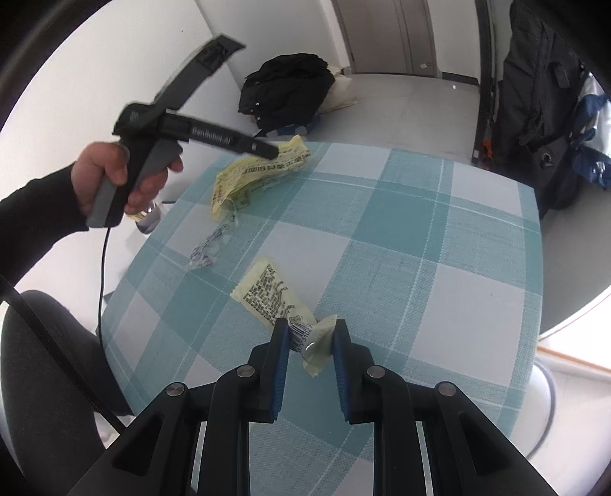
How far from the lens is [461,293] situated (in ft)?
0.45

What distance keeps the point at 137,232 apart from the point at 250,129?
0.81 m

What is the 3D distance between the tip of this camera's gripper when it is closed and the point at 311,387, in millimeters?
43

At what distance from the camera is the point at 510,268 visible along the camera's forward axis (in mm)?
130

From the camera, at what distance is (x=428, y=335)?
132 millimetres

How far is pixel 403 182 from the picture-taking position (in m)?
0.20

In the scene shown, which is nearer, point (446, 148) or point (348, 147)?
point (348, 147)

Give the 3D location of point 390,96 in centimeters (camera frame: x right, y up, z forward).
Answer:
(54.7, 117.0, 126.0)

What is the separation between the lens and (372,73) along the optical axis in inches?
65.57

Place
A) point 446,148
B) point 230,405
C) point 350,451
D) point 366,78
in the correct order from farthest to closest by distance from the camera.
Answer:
point 366,78
point 446,148
point 350,451
point 230,405

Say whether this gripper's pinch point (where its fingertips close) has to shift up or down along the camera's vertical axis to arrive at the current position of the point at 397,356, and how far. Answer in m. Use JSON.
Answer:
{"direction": "down", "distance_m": 0.021}

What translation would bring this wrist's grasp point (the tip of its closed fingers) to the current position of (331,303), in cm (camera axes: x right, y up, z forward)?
(1.3, 1.0, 3.5)

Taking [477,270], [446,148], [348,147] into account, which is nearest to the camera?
[477,270]

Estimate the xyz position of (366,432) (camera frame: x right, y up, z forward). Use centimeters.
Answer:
(3.2, -10.0, 11.2)

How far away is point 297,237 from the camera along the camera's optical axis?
0.20m

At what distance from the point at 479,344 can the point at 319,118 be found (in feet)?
4.68

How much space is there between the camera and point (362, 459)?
0.10 meters

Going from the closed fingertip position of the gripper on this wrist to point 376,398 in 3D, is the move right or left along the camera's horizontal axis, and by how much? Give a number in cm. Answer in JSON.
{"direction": "right", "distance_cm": 2.1}

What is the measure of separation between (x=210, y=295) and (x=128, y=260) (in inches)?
35.08

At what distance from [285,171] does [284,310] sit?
16.8 centimetres

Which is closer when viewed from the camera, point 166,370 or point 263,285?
point 263,285

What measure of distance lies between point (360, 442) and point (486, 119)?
0.96m

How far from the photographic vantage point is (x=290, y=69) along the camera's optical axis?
791 millimetres

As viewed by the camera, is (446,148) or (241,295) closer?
(241,295)

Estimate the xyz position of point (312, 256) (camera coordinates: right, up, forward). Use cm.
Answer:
(0.1, 0.6, 18.8)

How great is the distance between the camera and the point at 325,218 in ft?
0.68

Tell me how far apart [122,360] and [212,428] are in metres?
0.25
